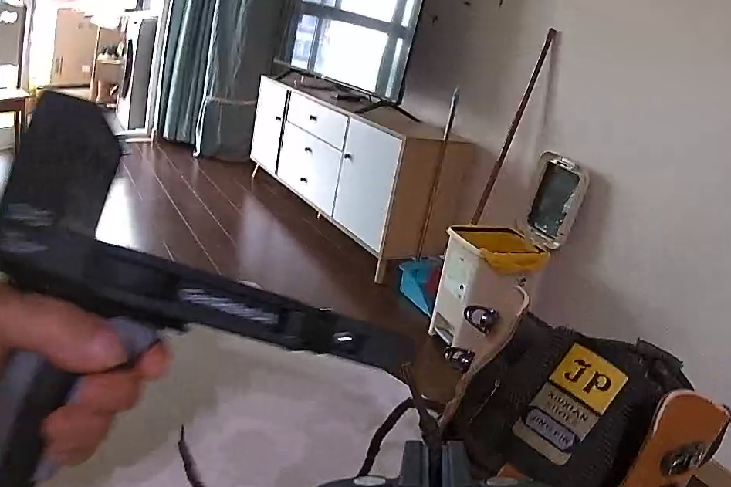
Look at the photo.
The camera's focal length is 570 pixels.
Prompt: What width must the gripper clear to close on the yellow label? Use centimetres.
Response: I'd say 2.3 cm.

